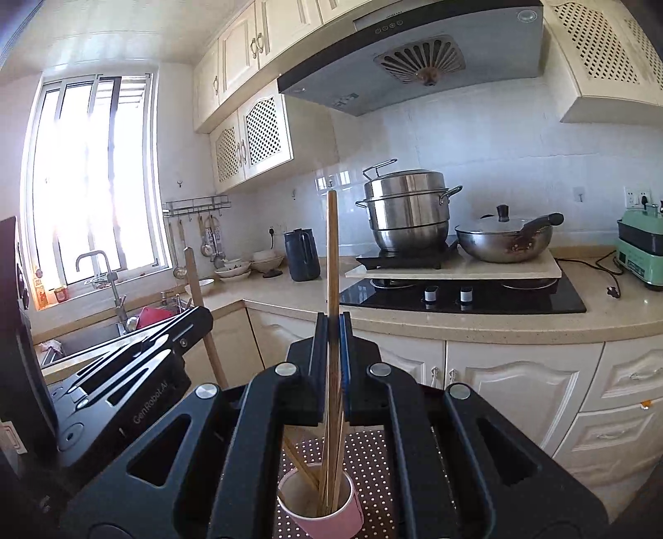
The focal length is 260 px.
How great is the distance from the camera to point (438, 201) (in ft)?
2.359

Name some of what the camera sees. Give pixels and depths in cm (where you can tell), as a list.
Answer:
- pink cup (333, 526)
- brown polka-dot tablecloth (373, 469): 28.2 cm

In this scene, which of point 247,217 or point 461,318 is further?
point 247,217

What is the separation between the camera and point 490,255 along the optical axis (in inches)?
22.95

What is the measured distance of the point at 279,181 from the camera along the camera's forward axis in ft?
4.963

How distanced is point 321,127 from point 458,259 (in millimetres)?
899

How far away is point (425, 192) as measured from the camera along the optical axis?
2.302 feet

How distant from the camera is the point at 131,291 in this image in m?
1.057

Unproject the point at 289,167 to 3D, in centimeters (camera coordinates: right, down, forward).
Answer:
(-21.6, -42.9, 119.4)

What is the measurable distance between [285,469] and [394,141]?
120.4 cm

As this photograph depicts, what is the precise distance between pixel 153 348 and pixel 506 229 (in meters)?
0.691

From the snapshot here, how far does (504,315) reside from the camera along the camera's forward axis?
0.483 m

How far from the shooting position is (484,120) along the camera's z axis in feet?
2.587

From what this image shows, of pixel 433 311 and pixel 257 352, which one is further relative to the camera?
pixel 257 352

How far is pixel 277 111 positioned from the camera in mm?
1020

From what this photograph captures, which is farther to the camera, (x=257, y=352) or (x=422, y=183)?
(x=257, y=352)

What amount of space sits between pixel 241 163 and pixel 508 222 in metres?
1.262

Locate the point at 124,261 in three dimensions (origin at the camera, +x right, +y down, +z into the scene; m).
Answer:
(-1.194, 0.035, 1.104)
